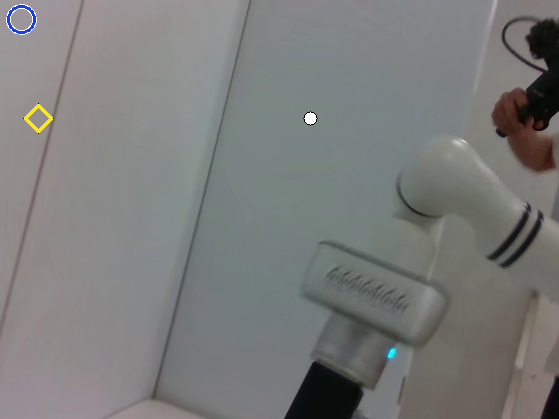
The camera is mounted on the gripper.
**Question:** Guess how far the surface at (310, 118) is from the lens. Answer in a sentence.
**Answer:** That's 87.4 cm.

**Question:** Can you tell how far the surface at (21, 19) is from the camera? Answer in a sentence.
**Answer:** It's roughly 48.4 cm from the lens.

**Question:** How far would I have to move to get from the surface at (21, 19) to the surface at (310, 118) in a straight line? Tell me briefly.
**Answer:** Close to 48.5 cm.

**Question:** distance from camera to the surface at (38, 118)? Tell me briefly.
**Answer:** About 53.1 cm.

